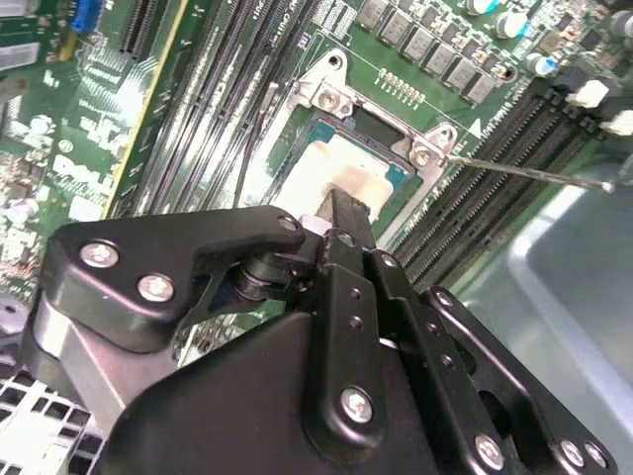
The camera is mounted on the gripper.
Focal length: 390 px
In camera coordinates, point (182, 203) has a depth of 18.1 centimetres.
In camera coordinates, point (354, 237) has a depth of 13.0 centimetres.
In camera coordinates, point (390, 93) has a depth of 15.9 centimetres.
